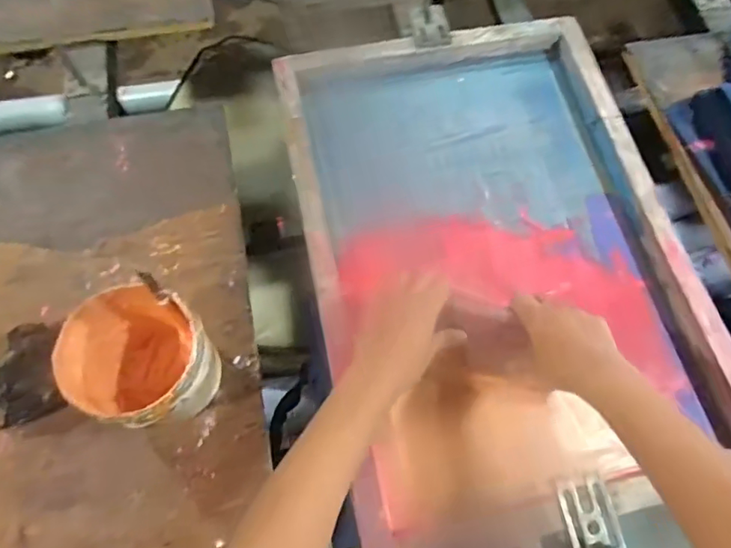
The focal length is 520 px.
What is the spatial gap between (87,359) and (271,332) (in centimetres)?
66.6

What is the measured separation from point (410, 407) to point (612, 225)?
0.357 metres

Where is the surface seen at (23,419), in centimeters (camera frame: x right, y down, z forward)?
(-36.9, 15.8, 57.8)

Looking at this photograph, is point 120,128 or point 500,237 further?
point 120,128

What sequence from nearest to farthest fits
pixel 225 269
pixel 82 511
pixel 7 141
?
pixel 82 511
pixel 225 269
pixel 7 141

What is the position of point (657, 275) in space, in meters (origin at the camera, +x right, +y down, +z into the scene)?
(0.365, 0.001, 0.626)

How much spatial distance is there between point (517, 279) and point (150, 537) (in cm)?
49.7

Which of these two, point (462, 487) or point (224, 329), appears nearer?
point (462, 487)

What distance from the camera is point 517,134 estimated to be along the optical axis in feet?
2.421

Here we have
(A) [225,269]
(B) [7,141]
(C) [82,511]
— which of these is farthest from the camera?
(B) [7,141]

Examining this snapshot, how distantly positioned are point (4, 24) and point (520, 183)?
835mm

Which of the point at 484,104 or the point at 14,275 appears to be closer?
the point at 14,275

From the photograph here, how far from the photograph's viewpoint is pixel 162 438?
0.575m

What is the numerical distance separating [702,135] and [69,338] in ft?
2.785

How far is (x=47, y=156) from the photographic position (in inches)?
27.76

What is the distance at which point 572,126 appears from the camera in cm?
73.8

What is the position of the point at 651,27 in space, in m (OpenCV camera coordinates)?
(1.114, -0.958, 1.948)

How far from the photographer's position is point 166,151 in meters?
0.723

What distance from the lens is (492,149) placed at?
72.4 centimetres

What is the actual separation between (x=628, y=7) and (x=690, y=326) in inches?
75.08

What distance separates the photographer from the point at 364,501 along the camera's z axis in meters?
0.526

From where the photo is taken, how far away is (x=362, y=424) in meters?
0.432

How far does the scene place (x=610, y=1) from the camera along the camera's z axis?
6.637 feet
